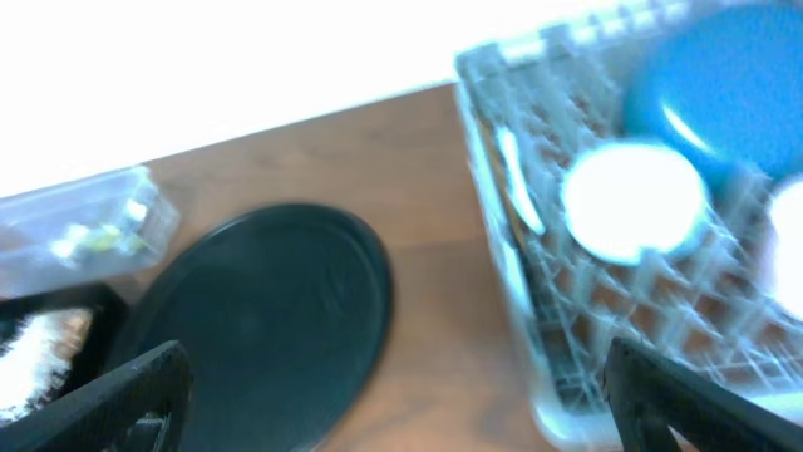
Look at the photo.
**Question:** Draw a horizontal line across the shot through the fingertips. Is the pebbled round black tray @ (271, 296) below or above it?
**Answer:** above

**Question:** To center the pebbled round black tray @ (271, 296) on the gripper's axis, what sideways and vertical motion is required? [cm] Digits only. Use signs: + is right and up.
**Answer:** (-16, -22)

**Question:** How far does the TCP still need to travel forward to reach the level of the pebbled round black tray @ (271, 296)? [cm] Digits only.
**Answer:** 35

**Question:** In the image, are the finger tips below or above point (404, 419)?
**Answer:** above

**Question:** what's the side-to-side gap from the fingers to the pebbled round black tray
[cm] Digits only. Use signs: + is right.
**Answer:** -16

